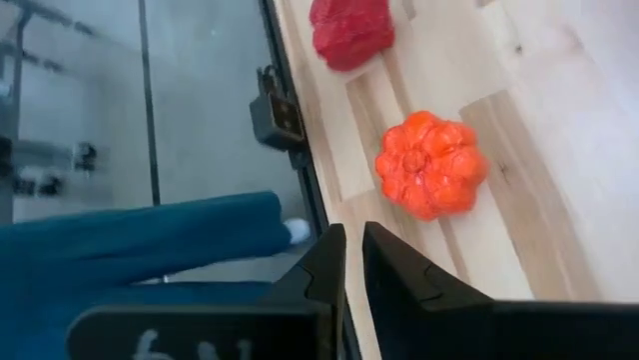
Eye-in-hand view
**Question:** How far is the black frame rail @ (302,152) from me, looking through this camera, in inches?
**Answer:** 13.2 inches

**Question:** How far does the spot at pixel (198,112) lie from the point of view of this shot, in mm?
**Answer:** 1689 millimetres

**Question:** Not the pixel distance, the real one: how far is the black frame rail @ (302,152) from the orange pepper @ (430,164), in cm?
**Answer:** 15.5 centimetres

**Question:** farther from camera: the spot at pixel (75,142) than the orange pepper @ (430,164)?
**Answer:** yes

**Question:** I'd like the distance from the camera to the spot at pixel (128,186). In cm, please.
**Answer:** 193.3 centimetres

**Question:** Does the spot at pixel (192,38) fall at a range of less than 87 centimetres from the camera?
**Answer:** no

